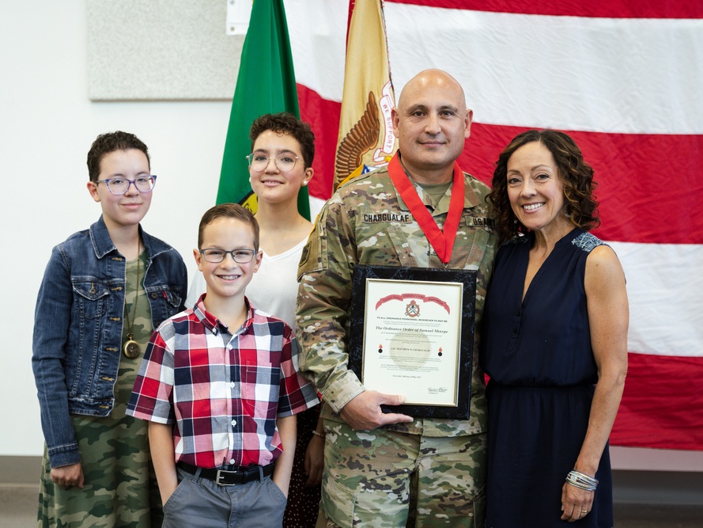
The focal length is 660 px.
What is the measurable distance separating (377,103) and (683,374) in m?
1.78

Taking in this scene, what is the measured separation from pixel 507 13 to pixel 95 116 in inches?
82.8

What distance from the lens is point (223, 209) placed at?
1854 millimetres

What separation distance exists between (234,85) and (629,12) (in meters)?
1.88

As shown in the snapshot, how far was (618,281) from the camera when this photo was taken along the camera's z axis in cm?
166

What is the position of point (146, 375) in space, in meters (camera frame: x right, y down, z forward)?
(-0.54, 0.30, 1.75)

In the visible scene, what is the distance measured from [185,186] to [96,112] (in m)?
0.60

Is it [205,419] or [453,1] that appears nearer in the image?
[205,419]

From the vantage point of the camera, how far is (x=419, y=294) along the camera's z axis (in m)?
1.78

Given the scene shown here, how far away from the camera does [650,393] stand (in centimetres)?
291

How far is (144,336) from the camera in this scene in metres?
2.00

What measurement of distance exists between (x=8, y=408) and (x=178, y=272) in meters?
2.04

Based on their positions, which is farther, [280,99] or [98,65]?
[98,65]

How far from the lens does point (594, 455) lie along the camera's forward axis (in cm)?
165

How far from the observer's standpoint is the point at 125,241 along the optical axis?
205cm

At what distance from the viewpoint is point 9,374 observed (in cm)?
351

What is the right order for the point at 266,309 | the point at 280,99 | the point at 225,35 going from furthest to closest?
the point at 225,35 > the point at 280,99 > the point at 266,309

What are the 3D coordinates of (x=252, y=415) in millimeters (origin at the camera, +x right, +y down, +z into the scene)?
(-262, 401, 1750)

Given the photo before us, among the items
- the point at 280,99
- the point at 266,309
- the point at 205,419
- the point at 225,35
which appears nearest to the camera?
the point at 205,419

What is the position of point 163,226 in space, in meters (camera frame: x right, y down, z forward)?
(-0.98, -0.20, 3.42)

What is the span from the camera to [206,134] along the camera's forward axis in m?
3.37

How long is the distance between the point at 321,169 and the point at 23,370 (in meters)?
1.98
